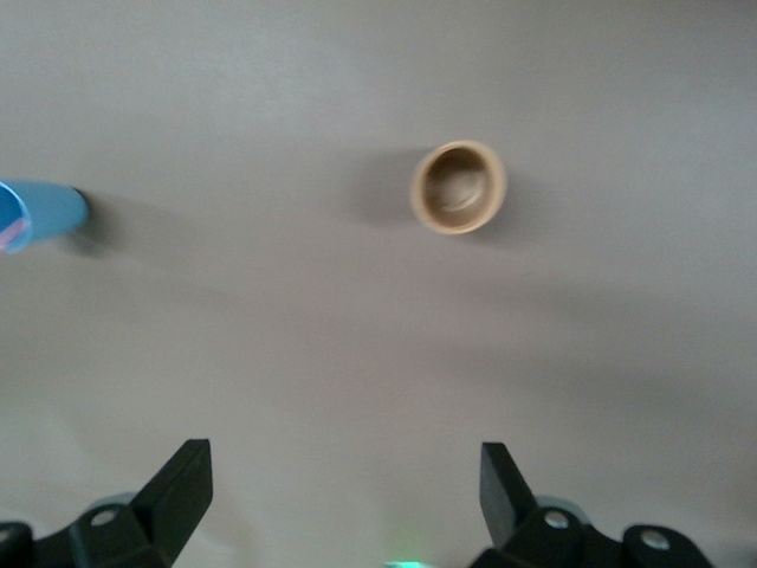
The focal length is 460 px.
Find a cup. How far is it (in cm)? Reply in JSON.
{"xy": [458, 188], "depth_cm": 52.7}
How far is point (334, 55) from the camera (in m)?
0.514
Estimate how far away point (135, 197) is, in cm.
58.7
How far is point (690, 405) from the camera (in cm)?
57.2
